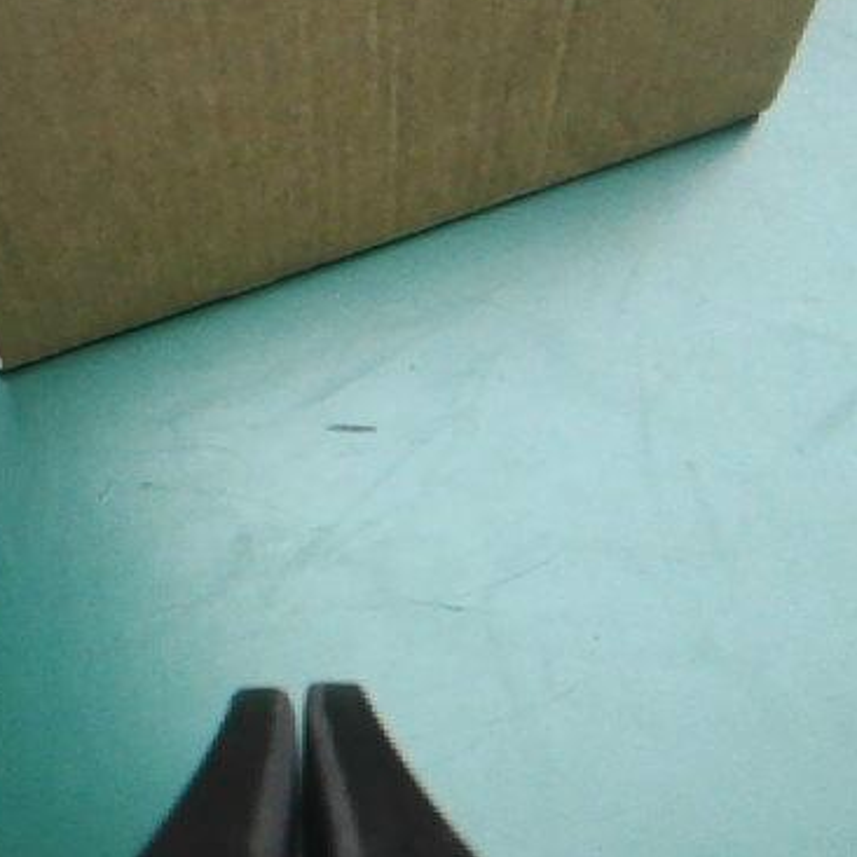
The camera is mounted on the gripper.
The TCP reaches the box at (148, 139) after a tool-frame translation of 2 centimeters to the left, 6 centimeters up and 9 centimeters forward.
